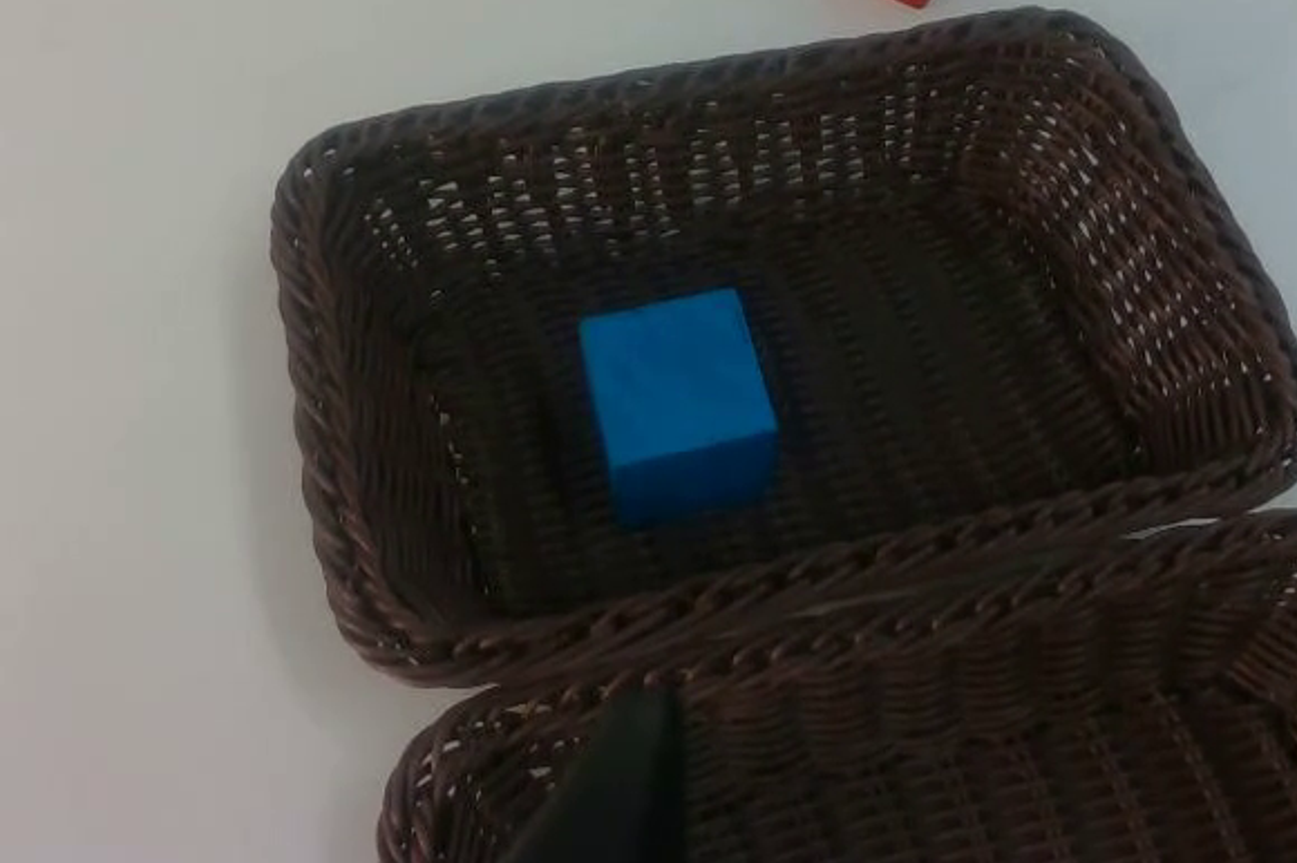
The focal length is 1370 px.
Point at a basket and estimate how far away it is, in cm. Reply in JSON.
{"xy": [1016, 314], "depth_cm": 48.4}
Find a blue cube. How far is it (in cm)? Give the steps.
Pixel: (674, 370)
Edges: (660, 302), (705, 509)
Span in the image = √((705 − 660)² + (509 − 302)²) = 212 px
Real span ≈ 6.7 cm
Depth = focal length × real span ÷ span in the image = 1370 × 6.7 ÷ 212 = 43.3 cm
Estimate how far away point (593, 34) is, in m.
0.550
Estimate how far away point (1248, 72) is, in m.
0.563
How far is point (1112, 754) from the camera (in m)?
0.410
